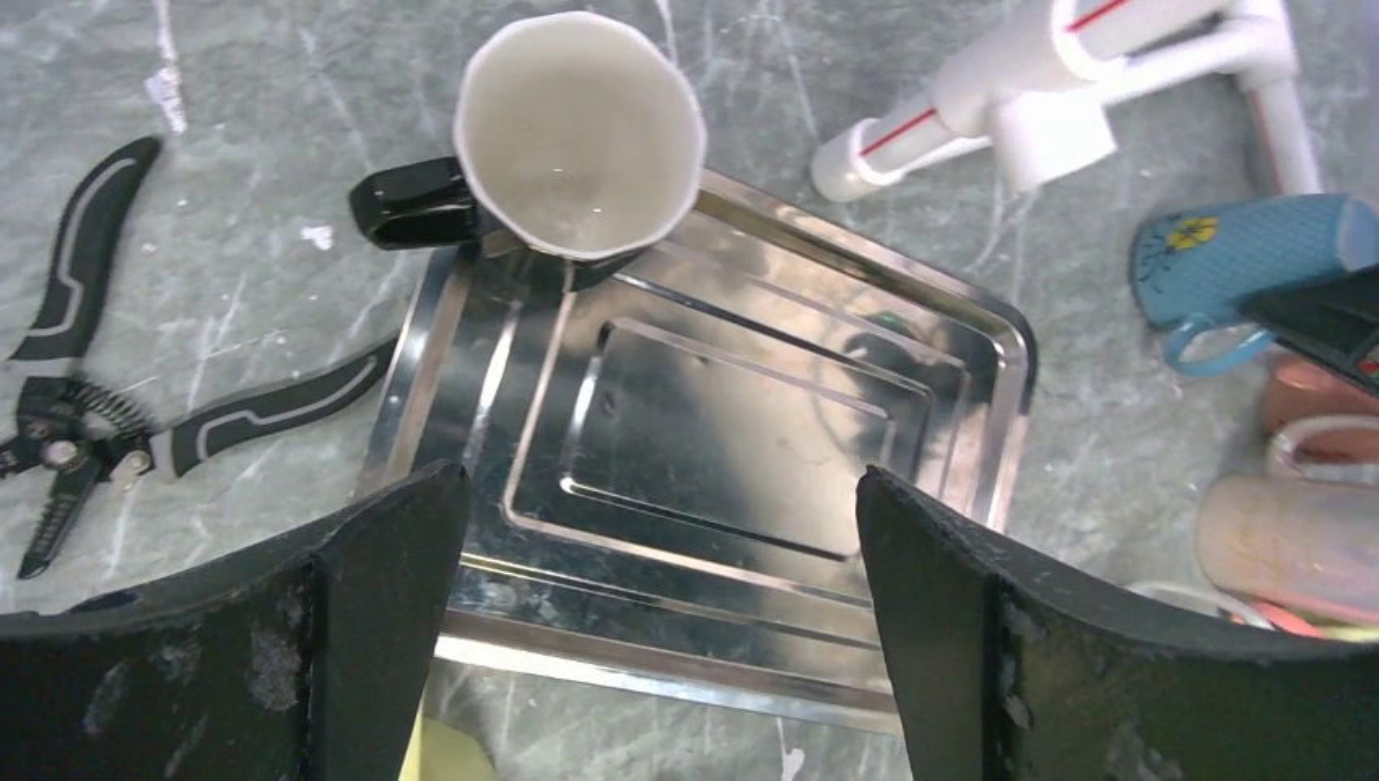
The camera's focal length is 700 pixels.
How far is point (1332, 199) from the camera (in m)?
0.396
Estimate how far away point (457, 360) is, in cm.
32.3
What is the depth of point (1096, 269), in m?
0.462
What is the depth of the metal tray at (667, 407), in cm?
35.5
